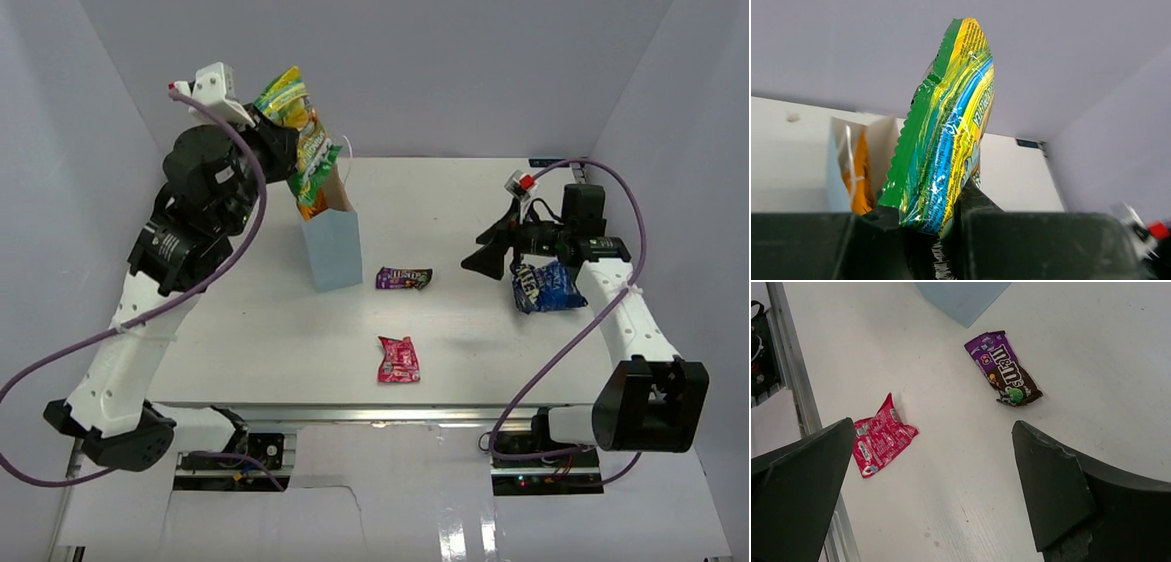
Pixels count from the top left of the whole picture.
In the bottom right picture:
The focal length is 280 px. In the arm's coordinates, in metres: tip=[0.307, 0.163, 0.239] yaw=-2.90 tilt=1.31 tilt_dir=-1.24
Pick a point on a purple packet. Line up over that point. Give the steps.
Purple packet: pixel (1004, 374)
Spot straight below the gripper: (994, 477)
Error right in the image ≈ 0.025 m
Error up in the image ≈ 0.125 m
Image right, in the arm's axes = (cos(yaw), sin(yaw)) = (cos(-2.90), sin(-2.90)) = (-0.971, -0.239)
Image up, in the arm's axes = (-sin(yaw), cos(yaw)) = (0.239, -0.971)
Move = error right × image right + error up × image up = 0.025 × (-0.971, -0.239) + 0.125 × (0.239, -0.971) = (0.006, -0.127) m
Target = tip + move = (0.307, 0.163) + (0.006, -0.127) = (0.313, 0.036) m
Length of the move = √(0.006² + (-0.127)²) = 0.127 m
Lined up already (within 0.02 m)? 0.127 ≥ 0.02, so no
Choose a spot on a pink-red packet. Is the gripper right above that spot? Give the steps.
Pink-red packet: pixel (879, 443)
Spot straight below the gripper: (994, 477)
Error right in the image ≈ -0.162 m
Error up in the image ≈ 0.050 m
Image right, in the arm's axes = (cos(yaw), sin(yaw)) = (cos(-2.90), sin(-2.90)) = (-0.971, -0.239)
Image up, in the arm's axes = (-sin(yaw), cos(yaw)) = (0.239, -0.971)
Move = error right × image right + error up × image up = -0.162 × (-0.971, -0.239) + 0.050 × (0.239, -0.971) = (0.169, -0.010) m
Target = tip + move = (0.307, 0.163) + (0.169, -0.010) = (0.476, 0.153) m
Length of the move = √(0.169² + (-0.010)²) = 0.169 m
Lined up (within 0.02 m)? 0.169 ≥ 0.02, so no
